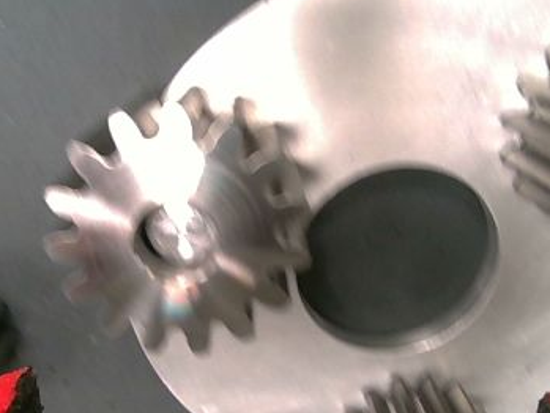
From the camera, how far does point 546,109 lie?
0.447ft

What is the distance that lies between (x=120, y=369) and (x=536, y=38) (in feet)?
0.439

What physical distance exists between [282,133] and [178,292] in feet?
0.152

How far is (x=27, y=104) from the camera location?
0.474 ft

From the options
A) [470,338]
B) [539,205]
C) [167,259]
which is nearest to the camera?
[167,259]

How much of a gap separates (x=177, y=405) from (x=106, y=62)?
98 millimetres

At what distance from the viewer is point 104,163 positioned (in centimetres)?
11.6

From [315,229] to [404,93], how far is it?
0.039 meters

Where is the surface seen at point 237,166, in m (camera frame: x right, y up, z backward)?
(-0.007, 0.007, -0.116)

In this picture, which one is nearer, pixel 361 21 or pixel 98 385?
pixel 361 21

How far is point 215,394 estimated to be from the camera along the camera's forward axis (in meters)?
0.170

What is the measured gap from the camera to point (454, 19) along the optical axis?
140 millimetres

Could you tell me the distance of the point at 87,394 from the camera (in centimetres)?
17.3

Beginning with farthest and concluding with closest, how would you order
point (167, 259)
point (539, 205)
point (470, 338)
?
point (470, 338), point (539, 205), point (167, 259)

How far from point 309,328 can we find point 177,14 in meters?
0.085

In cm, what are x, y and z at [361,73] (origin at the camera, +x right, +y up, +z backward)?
(1.9, 2.9, -14.2)

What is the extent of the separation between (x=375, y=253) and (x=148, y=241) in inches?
2.54

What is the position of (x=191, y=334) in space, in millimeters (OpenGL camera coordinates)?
(-18, -27, -127)

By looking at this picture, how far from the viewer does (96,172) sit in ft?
0.381

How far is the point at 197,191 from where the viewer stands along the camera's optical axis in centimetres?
11.7

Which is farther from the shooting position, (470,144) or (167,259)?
(470,144)

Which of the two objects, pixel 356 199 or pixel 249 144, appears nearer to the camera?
pixel 249 144

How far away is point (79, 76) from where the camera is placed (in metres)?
0.143
